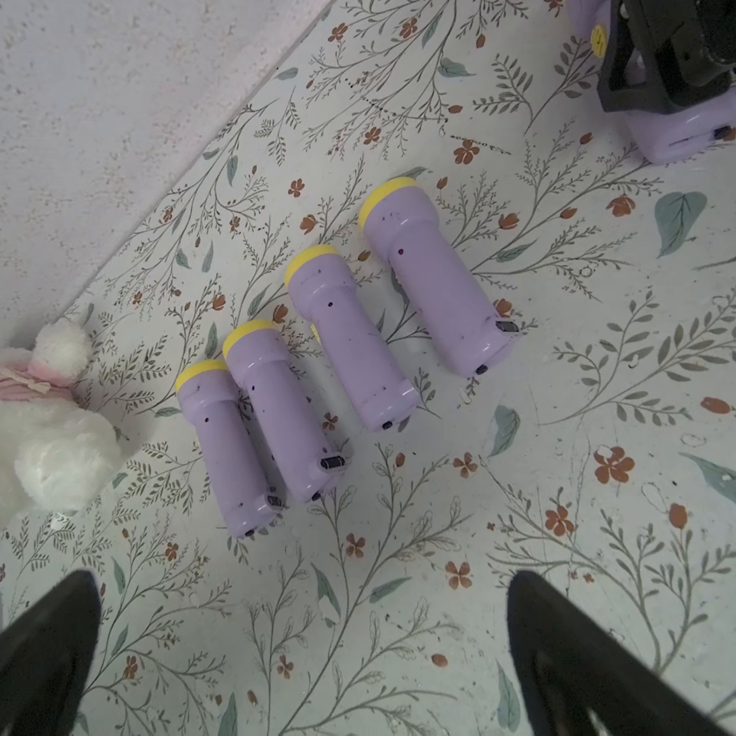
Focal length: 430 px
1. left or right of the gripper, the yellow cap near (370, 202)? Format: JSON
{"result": "right"}
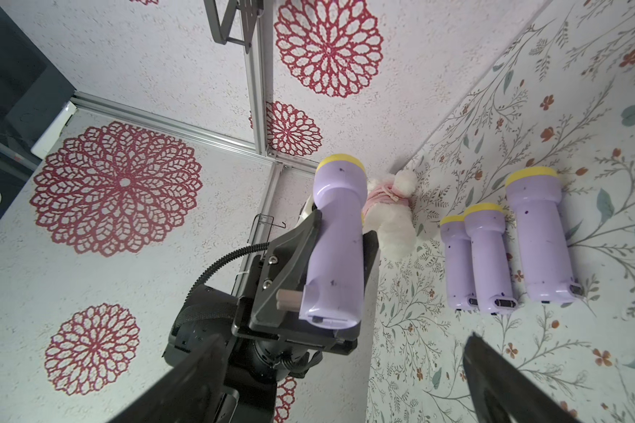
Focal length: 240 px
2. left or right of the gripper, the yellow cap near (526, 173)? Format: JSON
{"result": "right"}
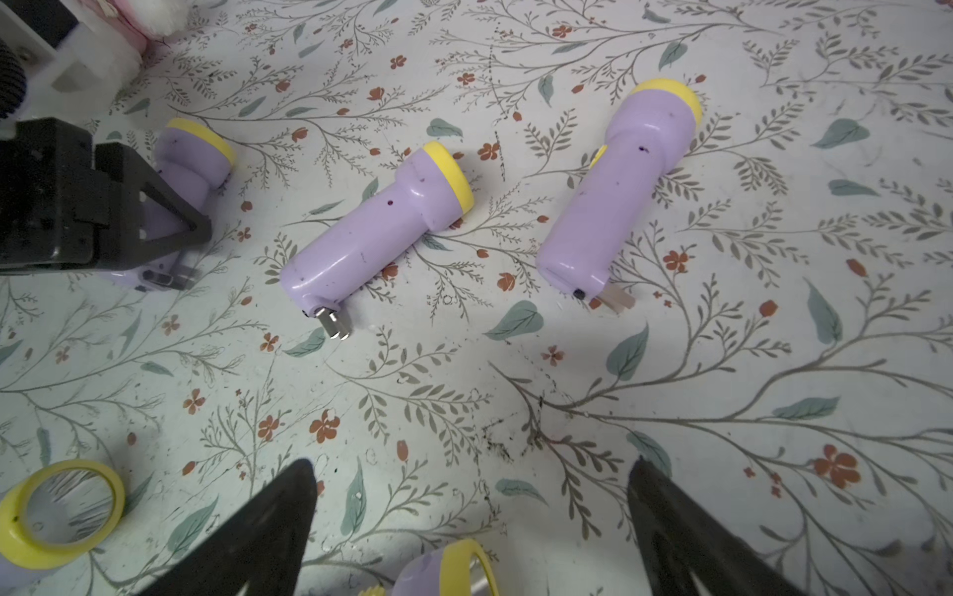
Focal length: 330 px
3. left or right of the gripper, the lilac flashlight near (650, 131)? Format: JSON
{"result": "right"}
